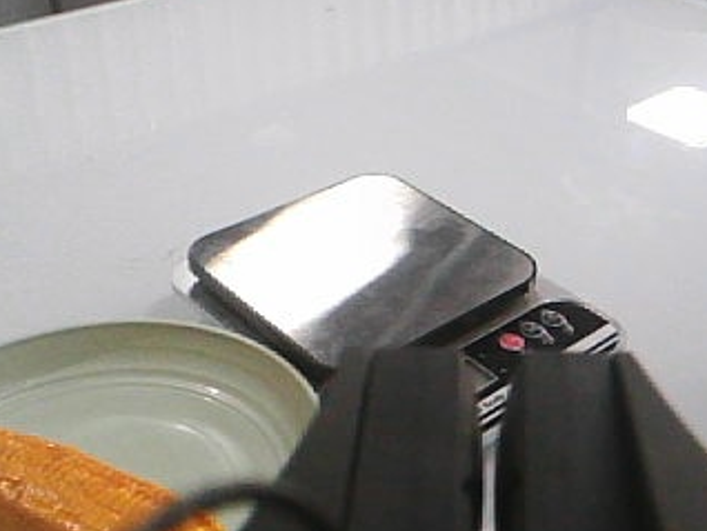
**Question:** How much distance separates the camera from pixel x=630, y=225? Answer in meters. Round it. Format: JSON
**Answer:** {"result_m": 0.66}

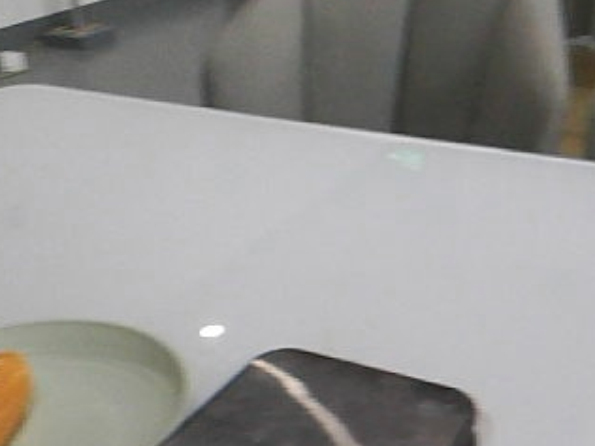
**Question:** How much distance separates the camera from pixel x=307, y=104? Answer in meters. Round it. Format: JSON
**Answer:** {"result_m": 1.29}

